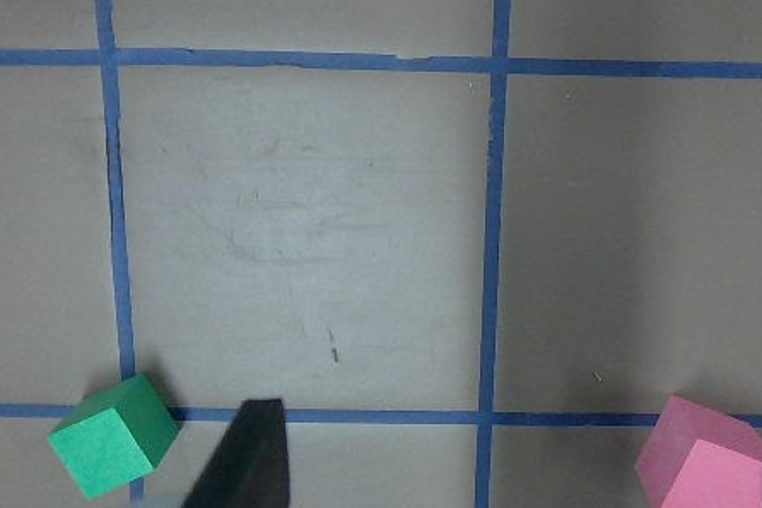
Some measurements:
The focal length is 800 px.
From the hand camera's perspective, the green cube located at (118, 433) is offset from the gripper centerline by 15.9 centimetres down.
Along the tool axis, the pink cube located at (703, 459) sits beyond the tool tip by 30.1 centimetres.
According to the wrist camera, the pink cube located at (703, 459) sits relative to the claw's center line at 17.2 centimetres down.
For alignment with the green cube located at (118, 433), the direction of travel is left.
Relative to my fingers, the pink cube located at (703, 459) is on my right.
